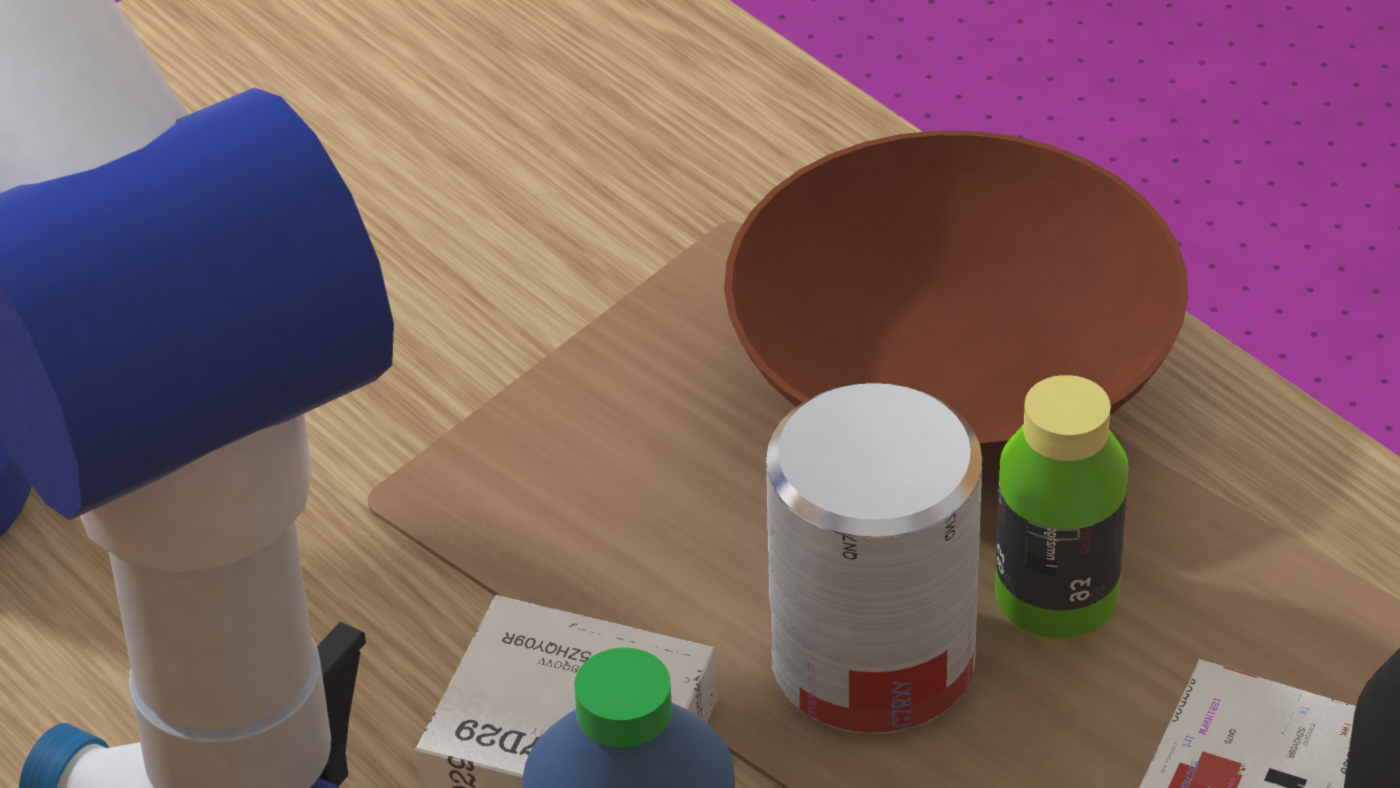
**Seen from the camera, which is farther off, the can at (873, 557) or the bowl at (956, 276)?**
the bowl

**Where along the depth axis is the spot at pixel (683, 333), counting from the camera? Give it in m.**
1.49 m

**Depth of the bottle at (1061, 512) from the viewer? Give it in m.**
1.32 m

